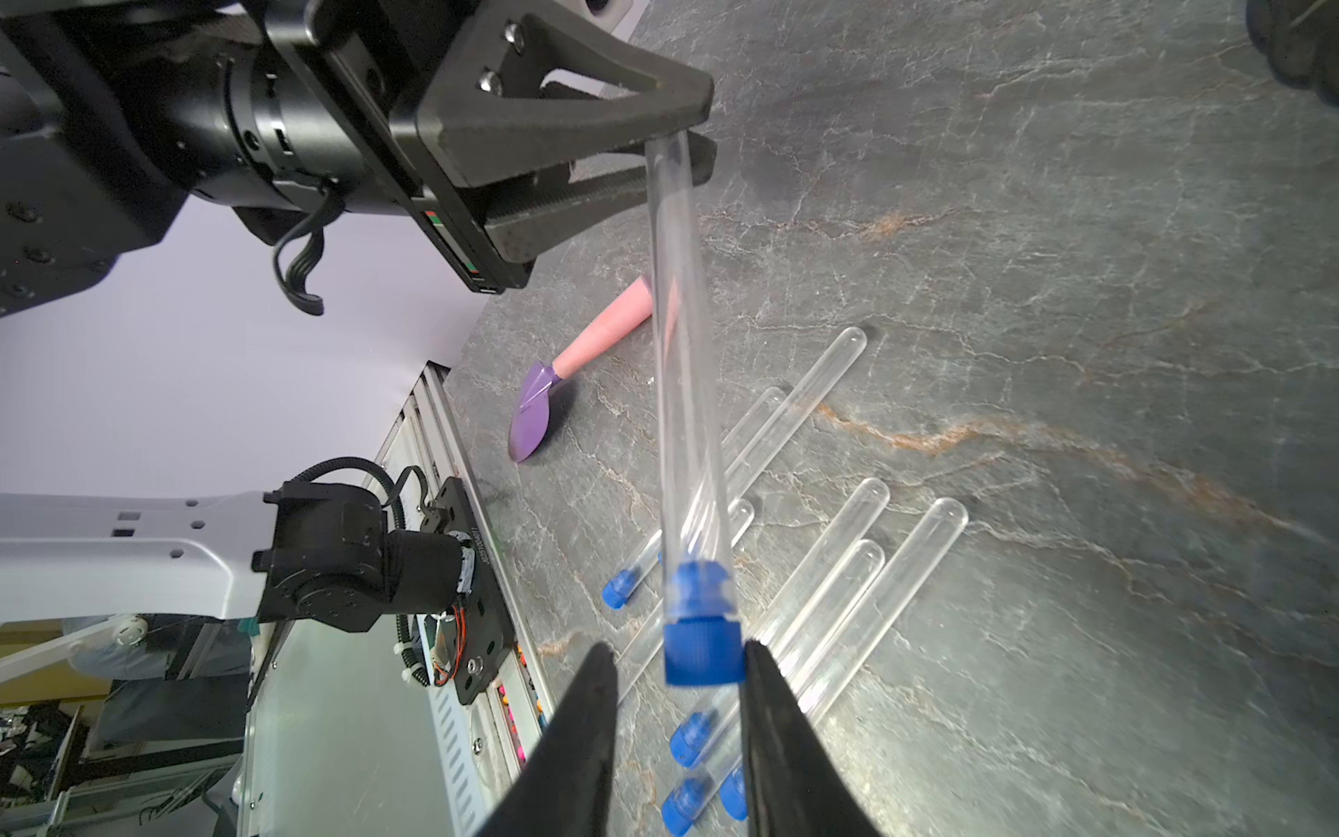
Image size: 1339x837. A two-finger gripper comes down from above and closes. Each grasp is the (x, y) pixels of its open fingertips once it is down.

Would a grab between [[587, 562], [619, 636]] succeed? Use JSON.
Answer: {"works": false, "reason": "slips"}

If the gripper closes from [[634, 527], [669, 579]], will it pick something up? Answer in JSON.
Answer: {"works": false, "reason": "misses"}

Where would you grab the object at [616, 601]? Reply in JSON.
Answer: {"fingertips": [[614, 568], [639, 610]]}

